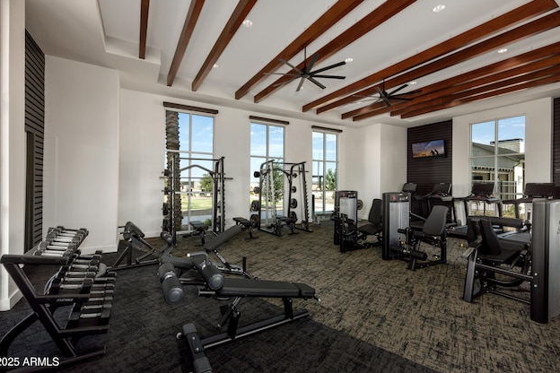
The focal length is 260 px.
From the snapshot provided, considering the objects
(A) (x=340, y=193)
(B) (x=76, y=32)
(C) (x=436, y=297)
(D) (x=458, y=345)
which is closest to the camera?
(D) (x=458, y=345)

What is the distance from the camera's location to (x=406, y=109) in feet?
25.9

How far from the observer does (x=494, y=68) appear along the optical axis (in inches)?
200

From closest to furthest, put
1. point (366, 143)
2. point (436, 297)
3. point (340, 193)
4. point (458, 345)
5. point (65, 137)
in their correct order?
point (458, 345) → point (436, 297) → point (65, 137) → point (340, 193) → point (366, 143)

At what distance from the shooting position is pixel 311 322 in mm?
2407

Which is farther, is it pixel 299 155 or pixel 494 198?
pixel 299 155

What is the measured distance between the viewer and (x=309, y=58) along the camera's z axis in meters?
4.89

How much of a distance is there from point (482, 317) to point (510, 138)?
7012 mm

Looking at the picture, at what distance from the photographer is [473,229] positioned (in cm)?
312

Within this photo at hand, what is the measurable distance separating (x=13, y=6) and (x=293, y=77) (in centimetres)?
379

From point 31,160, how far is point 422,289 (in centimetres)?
566

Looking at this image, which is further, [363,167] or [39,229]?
[363,167]

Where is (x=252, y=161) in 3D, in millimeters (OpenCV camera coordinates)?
(-812, -729, 7818)

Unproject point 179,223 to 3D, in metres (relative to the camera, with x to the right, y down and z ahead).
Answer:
(-2.56, 0.95, 6.74)

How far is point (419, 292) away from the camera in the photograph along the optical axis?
3097mm

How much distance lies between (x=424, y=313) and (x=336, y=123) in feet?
24.5

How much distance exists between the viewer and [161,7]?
147 inches

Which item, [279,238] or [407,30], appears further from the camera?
[279,238]

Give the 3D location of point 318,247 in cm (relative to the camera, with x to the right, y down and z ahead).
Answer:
(77, 124, 530)

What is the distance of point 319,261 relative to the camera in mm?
4383

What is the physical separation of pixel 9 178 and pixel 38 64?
2.50 m

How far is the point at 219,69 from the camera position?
574 centimetres

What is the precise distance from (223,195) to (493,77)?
20.9 ft
